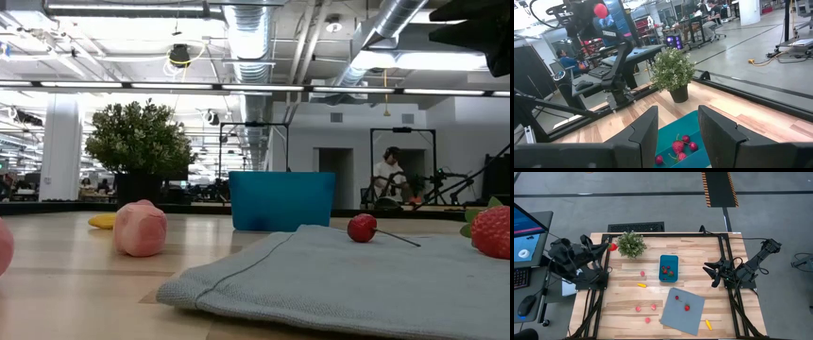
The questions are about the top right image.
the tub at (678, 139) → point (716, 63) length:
335.5cm.
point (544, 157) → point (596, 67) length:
160.5cm.
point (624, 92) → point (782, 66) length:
283.7cm.
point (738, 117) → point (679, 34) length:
485.4cm.
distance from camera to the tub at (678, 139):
43.2cm.
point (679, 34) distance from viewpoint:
497.8cm.
